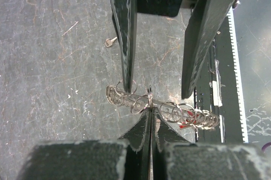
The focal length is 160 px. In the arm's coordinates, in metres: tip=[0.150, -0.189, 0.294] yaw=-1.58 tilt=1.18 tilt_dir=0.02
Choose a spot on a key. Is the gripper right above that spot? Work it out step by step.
Key: at (111, 42)
Spot straight below the gripper: (161, 130)
Error right in the picture ≈ -0.147 m
Error up in the picture ≈ 0.265 m
Picture right, in the arm's axes = (cos(yaw), sin(yaw)) = (cos(-1.58), sin(-1.58)) = (-0.009, -1.000)
Picture up, in the arm's axes = (-sin(yaw), cos(yaw)) = (1.000, -0.009)
Move = error right * picture right + error up * picture up = -0.147 * (-0.009, -1.000) + 0.265 * (1.000, -0.009) = (0.266, 0.145) m
Target = tip + move = (0.150, -0.189) + (0.266, 0.145) = (0.416, -0.044) m
Length of the move = sqrt(0.266^2 + 0.145^2) = 0.303 m
Lined up (within 0.02 m)? 0.303 >= 0.02, so no
